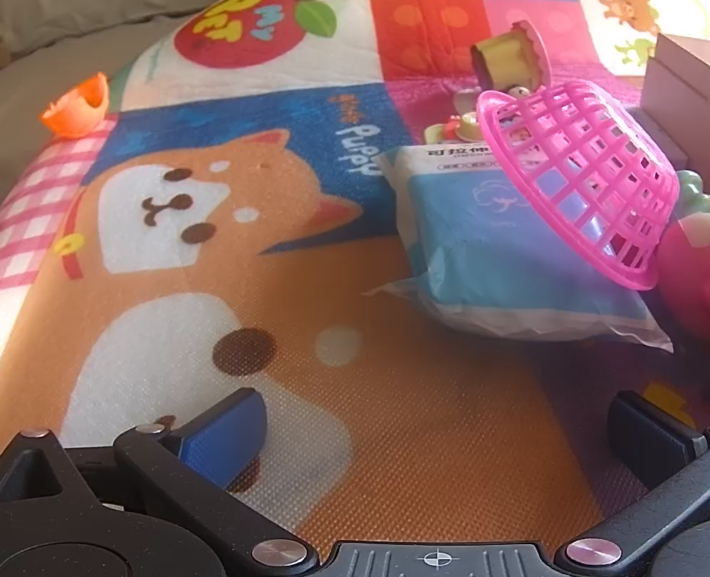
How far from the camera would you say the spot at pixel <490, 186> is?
approx. 0.165 metres
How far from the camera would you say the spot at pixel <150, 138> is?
approx. 0.325 metres
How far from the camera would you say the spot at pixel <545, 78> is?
approx. 0.310 metres
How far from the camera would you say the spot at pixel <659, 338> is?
approx. 0.137 metres
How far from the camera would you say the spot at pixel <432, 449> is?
approx. 0.147 metres
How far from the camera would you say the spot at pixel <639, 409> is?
approx. 0.113 metres
